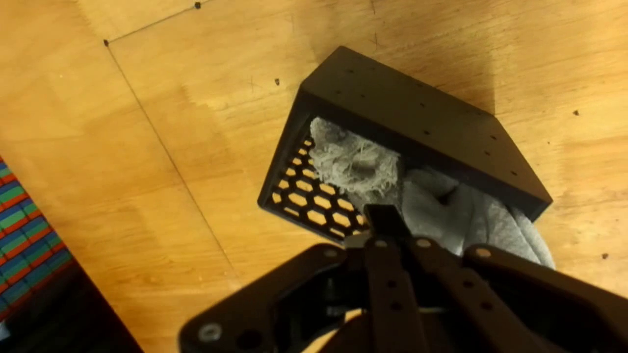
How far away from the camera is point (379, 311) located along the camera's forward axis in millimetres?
86

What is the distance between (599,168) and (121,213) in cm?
48.2

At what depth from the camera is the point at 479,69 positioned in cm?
27.3

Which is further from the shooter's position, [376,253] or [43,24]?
[43,24]

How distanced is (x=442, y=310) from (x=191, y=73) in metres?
0.30

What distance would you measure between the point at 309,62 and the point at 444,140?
15.3 cm

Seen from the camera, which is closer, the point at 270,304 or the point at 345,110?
the point at 270,304

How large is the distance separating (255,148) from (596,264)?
33.4cm

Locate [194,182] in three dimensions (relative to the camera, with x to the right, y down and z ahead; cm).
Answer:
(-13.0, 0.4, 38.4)

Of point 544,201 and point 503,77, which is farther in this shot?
point 503,77

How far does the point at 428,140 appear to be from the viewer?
0.18 m

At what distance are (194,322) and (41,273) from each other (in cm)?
81.0

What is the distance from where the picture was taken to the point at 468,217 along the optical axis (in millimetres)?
209

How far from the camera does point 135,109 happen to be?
1.170 feet

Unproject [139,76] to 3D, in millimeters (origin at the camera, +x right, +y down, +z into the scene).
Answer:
(-166, -96, 338)

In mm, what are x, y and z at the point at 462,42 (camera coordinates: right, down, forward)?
(109, -101, 267)

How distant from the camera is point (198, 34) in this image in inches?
12.08

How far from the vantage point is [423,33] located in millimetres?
270

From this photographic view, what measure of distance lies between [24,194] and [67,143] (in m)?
0.42

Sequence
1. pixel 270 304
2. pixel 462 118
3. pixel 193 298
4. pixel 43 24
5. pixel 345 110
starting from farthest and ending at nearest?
pixel 193 298 → pixel 43 24 → pixel 462 118 → pixel 345 110 → pixel 270 304

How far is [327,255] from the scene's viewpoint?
117mm

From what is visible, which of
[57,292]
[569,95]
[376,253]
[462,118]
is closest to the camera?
[376,253]

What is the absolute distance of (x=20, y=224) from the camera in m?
0.68
